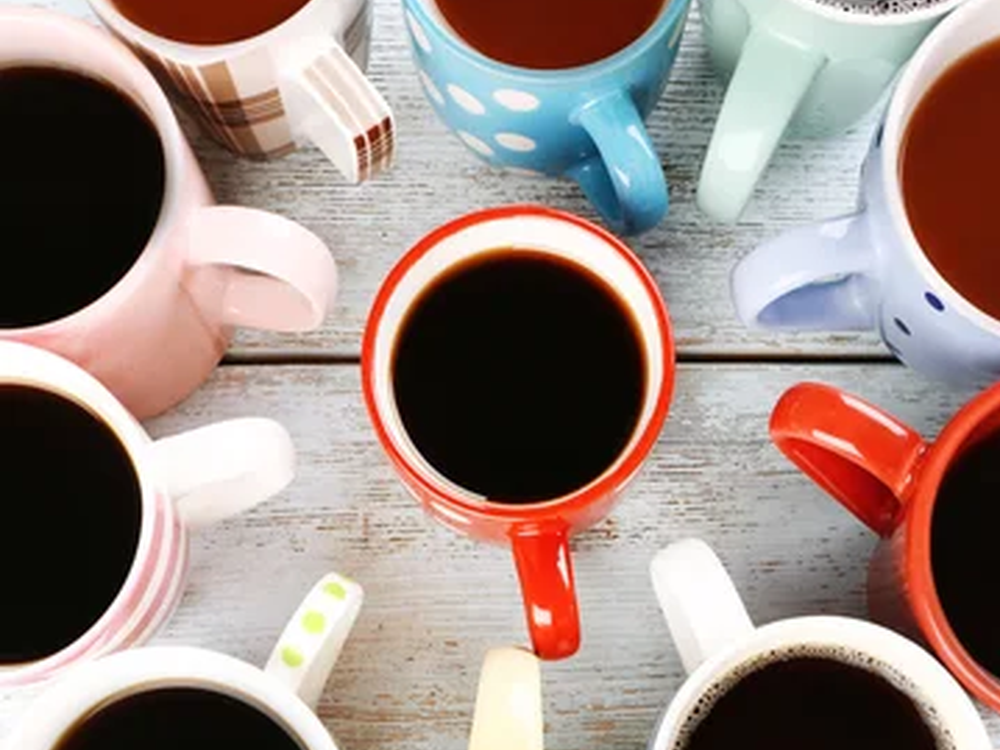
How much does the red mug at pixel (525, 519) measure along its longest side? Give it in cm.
11.0 cm.
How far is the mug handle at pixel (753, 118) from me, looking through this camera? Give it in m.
0.513 m.
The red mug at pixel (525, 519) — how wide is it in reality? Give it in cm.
7.2 cm.
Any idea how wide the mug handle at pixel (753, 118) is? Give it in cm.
1.6 cm.
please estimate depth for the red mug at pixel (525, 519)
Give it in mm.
504 mm.
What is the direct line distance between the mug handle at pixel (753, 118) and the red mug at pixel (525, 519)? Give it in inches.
4.4 in.
